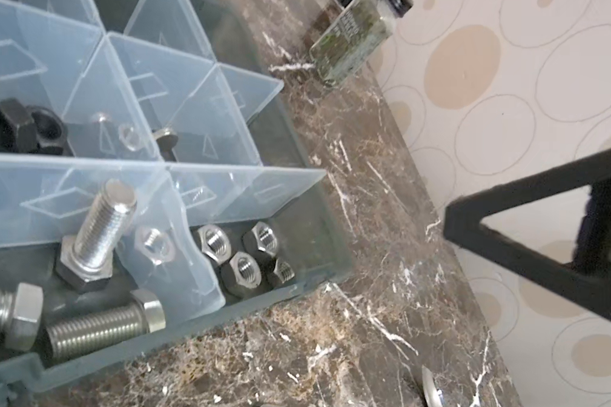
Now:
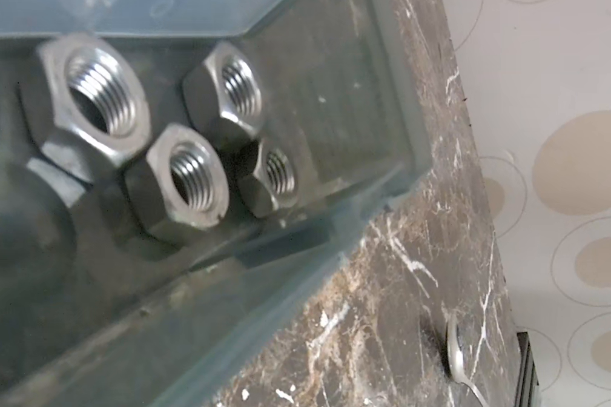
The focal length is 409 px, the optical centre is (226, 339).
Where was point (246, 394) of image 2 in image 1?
[270, 368]
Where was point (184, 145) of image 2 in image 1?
[243, 258]
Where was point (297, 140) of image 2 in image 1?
[297, 259]
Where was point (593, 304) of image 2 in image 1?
[597, 392]
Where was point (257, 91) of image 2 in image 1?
[275, 238]
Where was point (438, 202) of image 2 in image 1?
[417, 302]
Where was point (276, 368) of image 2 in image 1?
[287, 362]
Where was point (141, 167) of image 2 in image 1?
[227, 265]
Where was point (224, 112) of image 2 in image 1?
[259, 247]
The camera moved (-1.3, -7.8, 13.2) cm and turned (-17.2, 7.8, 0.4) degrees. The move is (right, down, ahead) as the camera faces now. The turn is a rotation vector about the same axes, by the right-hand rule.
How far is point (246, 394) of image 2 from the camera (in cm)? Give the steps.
Match in image 1: (270, 368)
Lens distortion: small
Without the rotation = (270, 368) rotated by (17.2, -7.8, -0.4) degrees = (214, 243)
Parallax in y = 243 - 394 = -151 px
Pixels from centre = 243 - 339 = -96 px
Depth = (focal length * move down - pixels from centre * move ahead) / parallax = (409 * (-7.8) - (-96) * 13.2) / (-151) = (-3190.2 - (-1267.2)) / (-151) = -1923 / (-151) = 12.7 cm
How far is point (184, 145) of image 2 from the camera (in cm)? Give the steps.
Match in image 1: (243, 258)
Lens distortion: small, but non-square pixels can throw off triangulation
Depth ~ 10.1 cm
